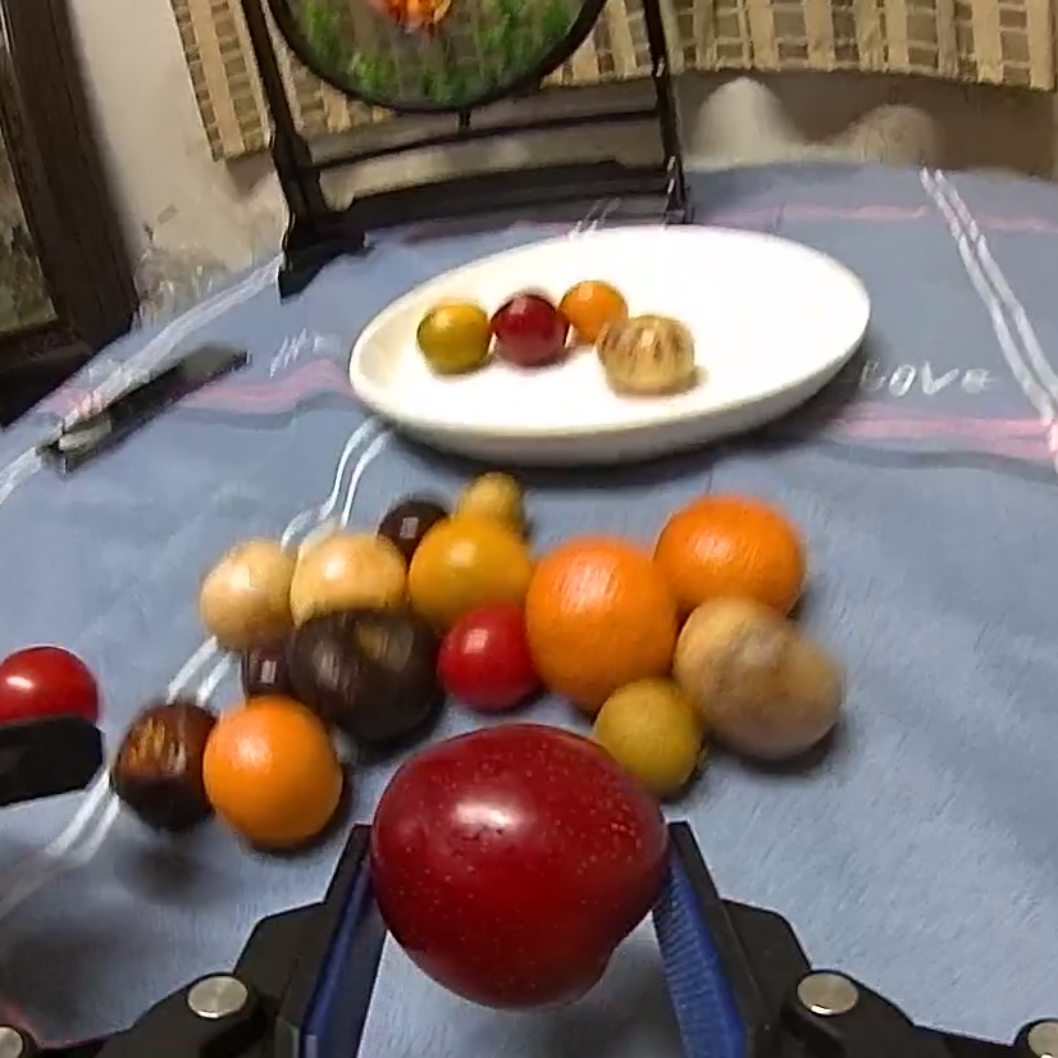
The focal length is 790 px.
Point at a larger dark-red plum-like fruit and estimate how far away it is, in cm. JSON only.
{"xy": [519, 862], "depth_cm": 9.7}
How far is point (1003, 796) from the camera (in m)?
0.17
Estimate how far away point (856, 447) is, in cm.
28.5
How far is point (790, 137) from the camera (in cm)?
98.1
